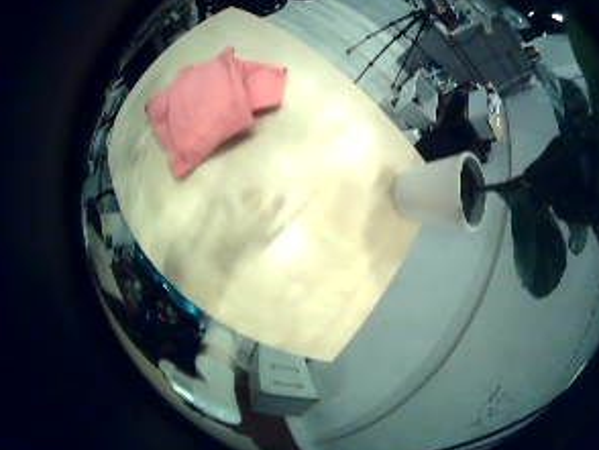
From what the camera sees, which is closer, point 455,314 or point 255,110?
point 255,110

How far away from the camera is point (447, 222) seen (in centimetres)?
22.4

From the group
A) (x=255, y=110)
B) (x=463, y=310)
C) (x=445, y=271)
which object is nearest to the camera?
(x=255, y=110)

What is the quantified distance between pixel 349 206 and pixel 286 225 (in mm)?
161

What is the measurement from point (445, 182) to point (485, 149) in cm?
100.6

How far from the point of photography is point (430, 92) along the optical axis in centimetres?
64.9

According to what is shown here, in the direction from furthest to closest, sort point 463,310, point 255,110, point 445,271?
point 445,271 > point 463,310 > point 255,110

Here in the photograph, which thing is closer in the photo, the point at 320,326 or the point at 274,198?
the point at 274,198

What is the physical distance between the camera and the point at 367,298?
0.412 meters

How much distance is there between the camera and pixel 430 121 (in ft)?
2.176

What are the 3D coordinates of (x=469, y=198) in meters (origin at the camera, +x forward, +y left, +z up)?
(0.230, -0.438, 0.051)

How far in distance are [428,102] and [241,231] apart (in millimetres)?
1638

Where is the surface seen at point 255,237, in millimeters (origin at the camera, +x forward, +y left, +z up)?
(362, 100, -28)

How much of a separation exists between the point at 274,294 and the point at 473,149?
1386 mm

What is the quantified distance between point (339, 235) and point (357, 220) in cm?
6.1

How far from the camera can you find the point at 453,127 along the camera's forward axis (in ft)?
1.648

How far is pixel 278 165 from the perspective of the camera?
1.127ft

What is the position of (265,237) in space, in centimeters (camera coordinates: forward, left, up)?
(36.4, 7.7, -2.8)

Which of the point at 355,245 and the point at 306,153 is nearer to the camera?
the point at 306,153

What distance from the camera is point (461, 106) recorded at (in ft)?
1.533

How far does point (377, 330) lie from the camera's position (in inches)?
30.01

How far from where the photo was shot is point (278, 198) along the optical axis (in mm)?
354

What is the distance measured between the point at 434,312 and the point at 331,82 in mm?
1038
